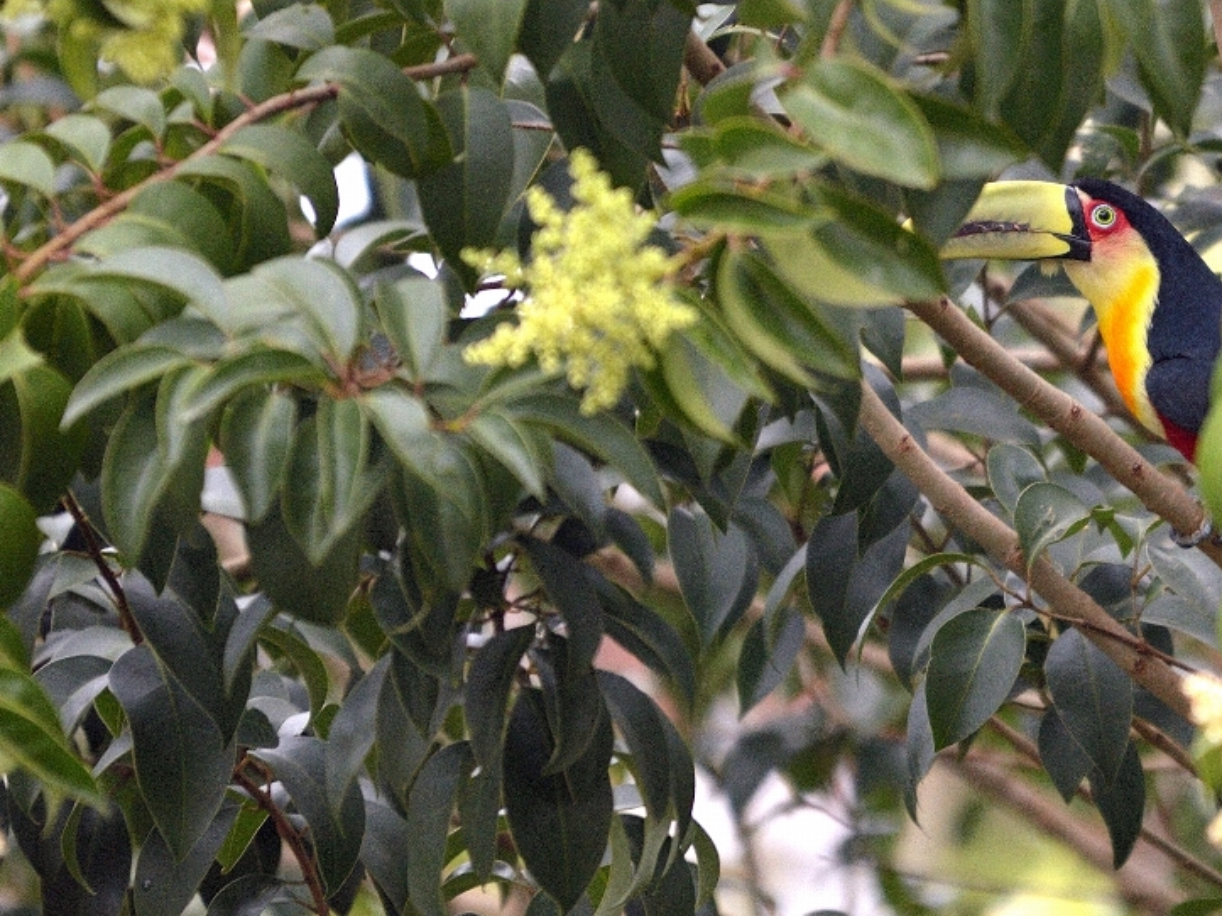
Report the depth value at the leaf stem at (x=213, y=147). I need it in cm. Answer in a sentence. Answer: It's 118.7 centimetres away.
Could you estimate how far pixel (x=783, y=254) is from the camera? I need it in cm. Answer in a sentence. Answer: I'd estimate 105.3 centimetres.
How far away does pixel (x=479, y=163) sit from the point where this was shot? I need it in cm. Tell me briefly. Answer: Looks like 123.8 centimetres.
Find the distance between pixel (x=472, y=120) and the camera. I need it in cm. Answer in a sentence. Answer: Pixel (x=472, y=120) sits about 124.2 centimetres away.
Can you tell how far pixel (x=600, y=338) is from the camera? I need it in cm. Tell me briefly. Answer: 103.1 centimetres, roughly.
